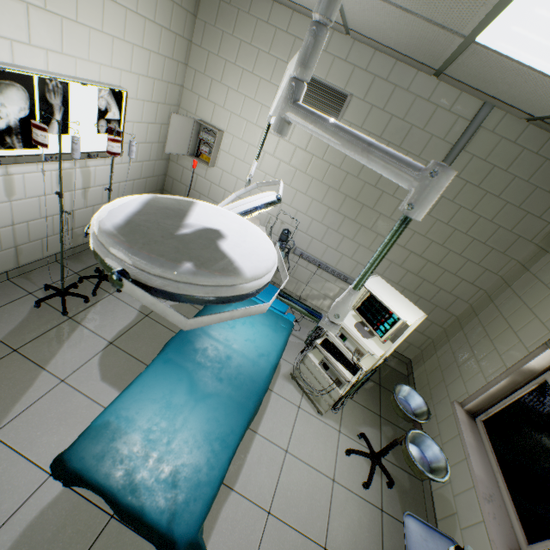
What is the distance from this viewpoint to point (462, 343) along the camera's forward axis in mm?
3463

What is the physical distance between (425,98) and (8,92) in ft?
12.3

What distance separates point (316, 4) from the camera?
784 mm

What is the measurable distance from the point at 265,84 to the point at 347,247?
7.63 feet

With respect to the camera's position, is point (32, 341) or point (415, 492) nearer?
point (32, 341)

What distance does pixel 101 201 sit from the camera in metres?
3.45

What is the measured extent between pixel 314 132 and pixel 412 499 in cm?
346

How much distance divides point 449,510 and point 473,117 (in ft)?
12.6

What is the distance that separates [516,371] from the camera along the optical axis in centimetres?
256

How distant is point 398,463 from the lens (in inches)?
116

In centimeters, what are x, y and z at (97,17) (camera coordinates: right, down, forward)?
(-153, -222, 237)

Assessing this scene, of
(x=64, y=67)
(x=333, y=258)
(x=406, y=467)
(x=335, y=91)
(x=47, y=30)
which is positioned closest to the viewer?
(x=47, y=30)

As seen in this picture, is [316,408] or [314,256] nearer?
[316,408]

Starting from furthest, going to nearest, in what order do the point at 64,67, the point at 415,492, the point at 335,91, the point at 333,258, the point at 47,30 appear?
the point at 333,258, the point at 335,91, the point at 415,492, the point at 64,67, the point at 47,30

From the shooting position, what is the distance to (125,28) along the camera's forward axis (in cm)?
263

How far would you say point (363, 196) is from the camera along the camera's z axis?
3.58 meters

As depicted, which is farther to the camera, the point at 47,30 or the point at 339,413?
the point at 339,413

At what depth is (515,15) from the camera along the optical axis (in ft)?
4.40

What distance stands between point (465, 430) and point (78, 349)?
3.78 metres

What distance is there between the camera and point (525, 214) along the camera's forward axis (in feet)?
10.3

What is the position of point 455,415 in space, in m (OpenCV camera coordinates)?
(1.86, 1.44, 2.83)

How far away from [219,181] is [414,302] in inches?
133

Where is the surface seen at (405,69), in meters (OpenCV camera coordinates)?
(1.38, -2.19, 2.92)
